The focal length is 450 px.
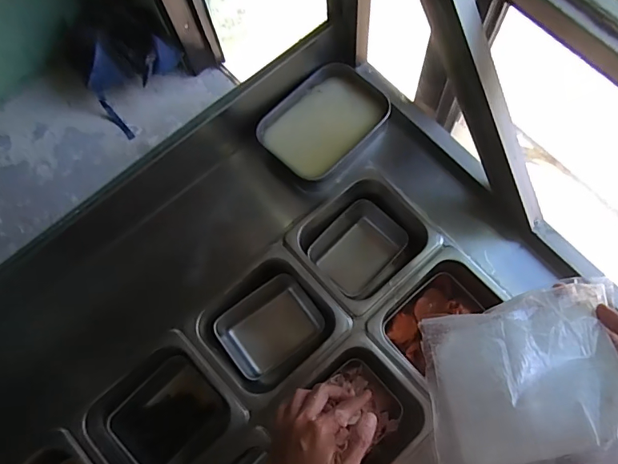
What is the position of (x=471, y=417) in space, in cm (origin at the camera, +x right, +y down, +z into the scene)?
(17.0, 19.3, 44.5)

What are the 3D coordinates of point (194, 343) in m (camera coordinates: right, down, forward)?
(-0.147, 0.145, 0.593)

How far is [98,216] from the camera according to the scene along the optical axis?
0.752m

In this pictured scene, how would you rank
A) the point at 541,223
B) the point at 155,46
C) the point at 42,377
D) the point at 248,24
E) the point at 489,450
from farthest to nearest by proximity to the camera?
1. the point at 248,24
2. the point at 155,46
3. the point at 42,377
4. the point at 541,223
5. the point at 489,450

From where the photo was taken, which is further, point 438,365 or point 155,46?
point 155,46

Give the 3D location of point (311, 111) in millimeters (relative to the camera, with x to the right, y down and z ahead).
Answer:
(7, -173, 682)

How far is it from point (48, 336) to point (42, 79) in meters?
1.312

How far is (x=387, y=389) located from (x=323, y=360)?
0.104 metres

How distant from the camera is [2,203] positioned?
1597 millimetres

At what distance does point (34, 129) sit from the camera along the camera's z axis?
5.435 feet

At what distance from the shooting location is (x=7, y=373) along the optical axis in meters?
0.642

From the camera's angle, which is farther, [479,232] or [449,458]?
[479,232]

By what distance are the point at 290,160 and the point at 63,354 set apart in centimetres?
45.2

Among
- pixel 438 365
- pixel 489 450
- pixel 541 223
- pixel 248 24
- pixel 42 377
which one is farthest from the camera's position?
pixel 248 24

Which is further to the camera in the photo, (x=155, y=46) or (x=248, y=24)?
(x=248, y=24)

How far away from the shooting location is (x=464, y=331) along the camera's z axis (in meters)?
0.461

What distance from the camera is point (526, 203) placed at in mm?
580

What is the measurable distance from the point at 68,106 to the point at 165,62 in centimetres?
37.9

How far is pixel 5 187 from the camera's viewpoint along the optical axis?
5.243ft

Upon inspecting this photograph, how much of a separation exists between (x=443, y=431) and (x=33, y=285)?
59.1 centimetres

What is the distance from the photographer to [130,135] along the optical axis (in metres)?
1.649

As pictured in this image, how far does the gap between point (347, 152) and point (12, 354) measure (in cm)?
54.1

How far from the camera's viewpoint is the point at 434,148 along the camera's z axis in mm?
666
